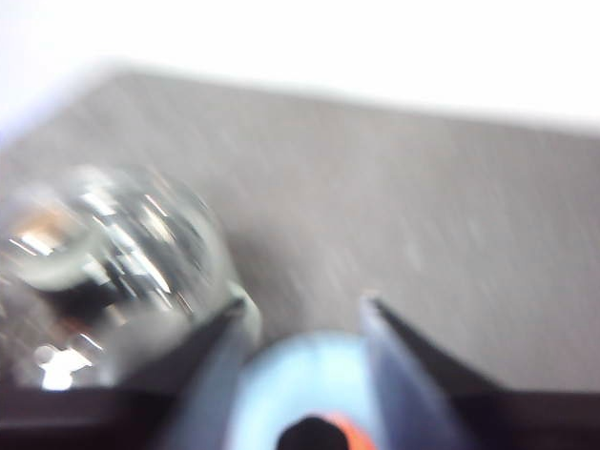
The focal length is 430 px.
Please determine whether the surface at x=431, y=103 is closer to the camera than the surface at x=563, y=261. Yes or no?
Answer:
No
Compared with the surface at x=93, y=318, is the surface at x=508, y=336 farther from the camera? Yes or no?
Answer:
Yes
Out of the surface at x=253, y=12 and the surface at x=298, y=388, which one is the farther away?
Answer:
The surface at x=253, y=12
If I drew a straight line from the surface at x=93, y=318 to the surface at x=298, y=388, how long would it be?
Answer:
19.0 centimetres
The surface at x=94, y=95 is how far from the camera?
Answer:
86.5 centimetres
